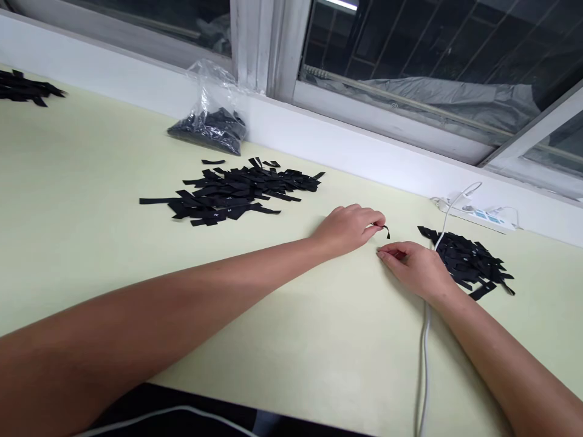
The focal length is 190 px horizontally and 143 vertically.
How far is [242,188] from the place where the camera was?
393 millimetres

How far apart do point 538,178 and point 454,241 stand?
44.3 centimetres

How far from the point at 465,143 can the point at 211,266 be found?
72.8cm

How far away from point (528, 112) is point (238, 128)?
2.925ft

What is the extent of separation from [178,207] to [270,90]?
524 mm

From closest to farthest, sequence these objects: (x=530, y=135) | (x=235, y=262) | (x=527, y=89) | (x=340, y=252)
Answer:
(x=235, y=262) → (x=340, y=252) → (x=530, y=135) → (x=527, y=89)

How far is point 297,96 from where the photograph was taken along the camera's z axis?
56.9cm

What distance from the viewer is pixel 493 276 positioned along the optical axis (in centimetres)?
31.6

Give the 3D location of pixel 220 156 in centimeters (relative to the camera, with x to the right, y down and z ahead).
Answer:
(-16.1, -19.7, 51.0)

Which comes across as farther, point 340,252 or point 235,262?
point 340,252

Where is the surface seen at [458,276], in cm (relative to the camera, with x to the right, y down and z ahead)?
(30.8, 14.6, 30.6)

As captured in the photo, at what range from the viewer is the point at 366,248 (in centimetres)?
33.7

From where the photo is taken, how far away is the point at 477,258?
0.318 meters

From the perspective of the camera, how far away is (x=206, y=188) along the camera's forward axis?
1.274 feet

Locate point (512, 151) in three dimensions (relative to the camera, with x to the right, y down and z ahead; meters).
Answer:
(0.598, -0.244, 0.411)

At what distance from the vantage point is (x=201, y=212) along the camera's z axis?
0.352 m

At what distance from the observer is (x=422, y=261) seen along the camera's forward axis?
24.7 cm

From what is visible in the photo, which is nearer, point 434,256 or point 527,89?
point 434,256

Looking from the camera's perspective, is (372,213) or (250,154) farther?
(250,154)

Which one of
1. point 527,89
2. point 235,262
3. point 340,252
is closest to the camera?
point 235,262

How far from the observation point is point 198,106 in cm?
49.5

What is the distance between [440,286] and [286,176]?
402mm

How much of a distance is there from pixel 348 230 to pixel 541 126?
60.4cm
